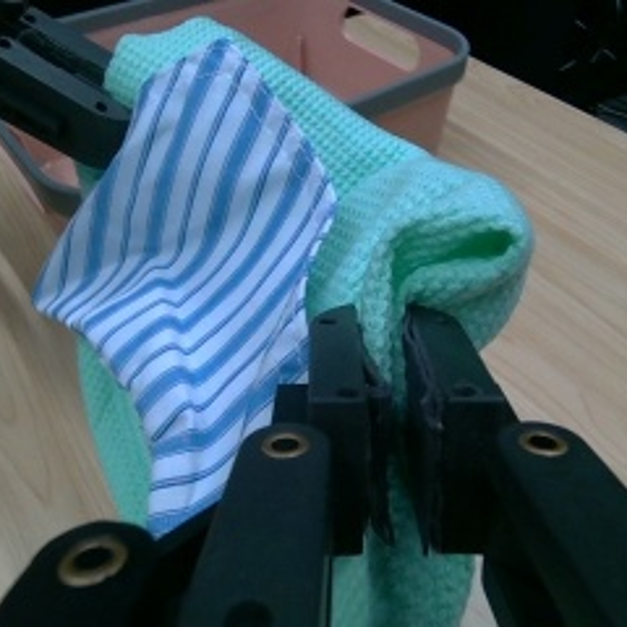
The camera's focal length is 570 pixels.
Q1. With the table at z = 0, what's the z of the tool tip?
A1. 152mm

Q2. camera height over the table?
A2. 240mm

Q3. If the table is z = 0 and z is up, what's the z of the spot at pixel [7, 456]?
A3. 0mm

